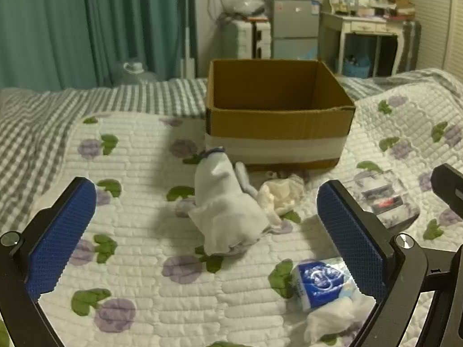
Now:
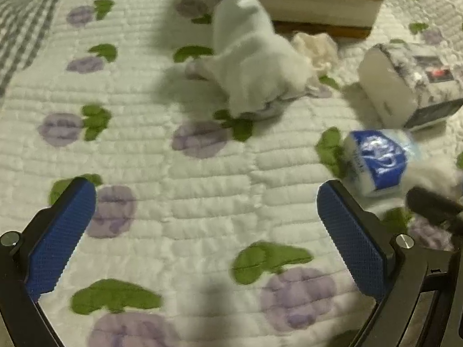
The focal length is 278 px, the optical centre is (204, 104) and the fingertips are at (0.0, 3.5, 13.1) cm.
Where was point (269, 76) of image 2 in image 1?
[231, 231]
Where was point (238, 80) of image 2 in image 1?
[210, 232]
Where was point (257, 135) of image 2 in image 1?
[224, 268]
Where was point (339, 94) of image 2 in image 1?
[298, 228]
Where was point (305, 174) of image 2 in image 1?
[257, 297]
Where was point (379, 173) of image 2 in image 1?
[316, 296]
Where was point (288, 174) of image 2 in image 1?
[244, 296]
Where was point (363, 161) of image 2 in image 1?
[303, 287]
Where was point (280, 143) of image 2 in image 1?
[241, 274]
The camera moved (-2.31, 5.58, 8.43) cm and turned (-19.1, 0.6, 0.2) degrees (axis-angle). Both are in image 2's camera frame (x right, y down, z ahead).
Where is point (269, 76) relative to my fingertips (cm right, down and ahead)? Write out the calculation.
Match in image 1: (231, 231)
Lens distortion: too large to triangulate
Estimated depth ≈ 19.7 cm
Right of the camera = (x - centre x) · depth / focal length = (269 - 204) · 19.7 / 278 = 4.6 cm
Down from the camera = (y - centre y) · depth / focal length = (76 - 104) · 19.7 / 278 = -2.0 cm
From the fingertips = (right, down, depth) - fingertips = (4.6, -2.0, 19.7) - (0.0, 3.5, 13.1) = (4.6, -5.5, 6.6) cm
Would closing now pinch that exact spot? no
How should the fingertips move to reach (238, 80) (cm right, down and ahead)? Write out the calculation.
Match in image 1: (210, 232)
Lens distortion: too large to triangulate
Estimated depth ≈ 21.1 cm
Right of the camera = (x - centre x) · depth / focal length = (238 - 204) · 21.1 / 278 = 2.6 cm
Down from the camera = (y - centre y) · depth / focal length = (80 - 104) · 21.1 / 278 = -1.8 cm
From the fingertips = (right, down, depth) - fingertips = (2.6, -1.8, 21.1) - (0.0, 3.5, 13.1) = (2.6, -5.3, 8.0) cm
Would closing now pinch that exact spot? no
